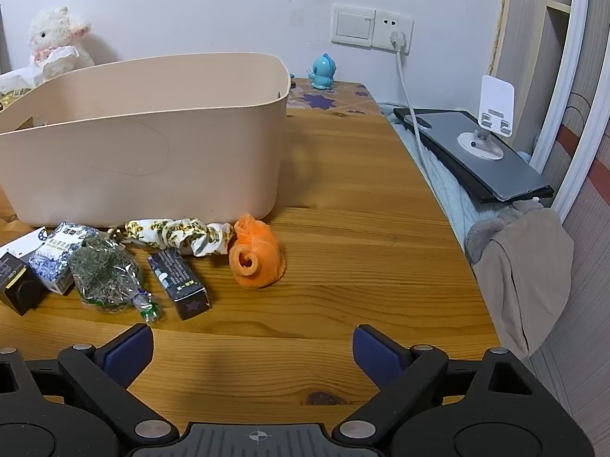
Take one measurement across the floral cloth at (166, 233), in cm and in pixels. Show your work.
Physical span ≈ 8.3 cm
Edges: (121, 227), (228, 242)
Apparent span = √((228 − 121)² + (242 − 227)²) = 108 px
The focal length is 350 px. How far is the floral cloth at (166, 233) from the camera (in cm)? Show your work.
Depth = focal length × physical span ÷ apparent span = 350 × 8.3 ÷ 108 = 26.9 cm
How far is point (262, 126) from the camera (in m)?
0.23
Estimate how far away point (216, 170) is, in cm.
25.3
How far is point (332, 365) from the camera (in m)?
0.21
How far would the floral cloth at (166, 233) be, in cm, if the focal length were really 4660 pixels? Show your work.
Depth = focal length × physical span ÷ apparent span = 4660 × 8.3 ÷ 108 = 358.1 cm
